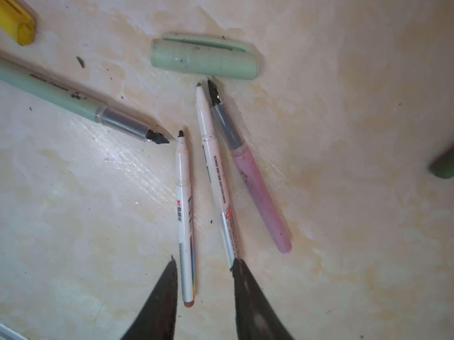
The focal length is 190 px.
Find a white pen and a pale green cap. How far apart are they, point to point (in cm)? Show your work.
White pen: pixel (182, 156), depth: about 12.1 cm
Pale green cap: pixel (206, 55), depth: about 10.0 cm
Offset in the image plane: about 5.1 cm
Depth offset = 12.1 - 10.0 = 2.1 cm
Distance = sqrt(offset in the image plane^2 + depth offset^2) = sqrt(5.1^2 + 2.1^2) = 5.5 cm
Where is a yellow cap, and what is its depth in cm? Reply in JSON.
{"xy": [6, 12], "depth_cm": 9.7}
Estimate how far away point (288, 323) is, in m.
0.169
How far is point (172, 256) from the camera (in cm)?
15.1
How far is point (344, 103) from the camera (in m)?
0.116
